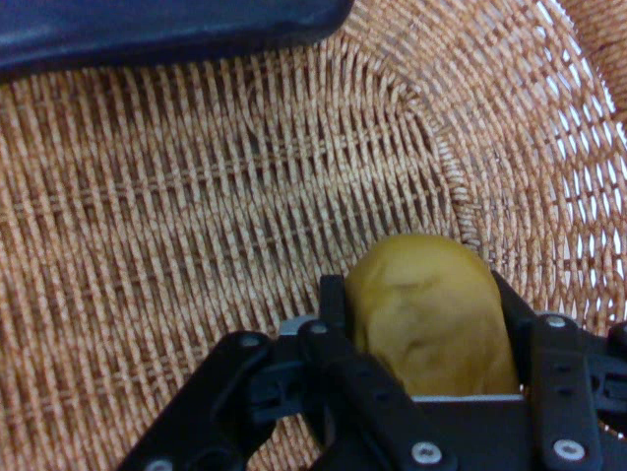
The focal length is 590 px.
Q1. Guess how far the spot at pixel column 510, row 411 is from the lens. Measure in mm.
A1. 113 millimeters from the camera.

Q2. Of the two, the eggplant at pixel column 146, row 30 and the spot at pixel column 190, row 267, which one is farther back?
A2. The farther one is the spot at pixel column 190, row 267.

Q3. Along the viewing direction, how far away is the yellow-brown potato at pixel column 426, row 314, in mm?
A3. 155 millimeters or so.

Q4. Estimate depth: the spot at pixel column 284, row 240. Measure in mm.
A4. Roughly 210 millimeters.

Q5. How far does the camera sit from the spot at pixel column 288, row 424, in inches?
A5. 7.7 inches from the camera.

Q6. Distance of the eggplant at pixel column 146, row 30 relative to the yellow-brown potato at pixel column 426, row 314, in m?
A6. 0.111 meters

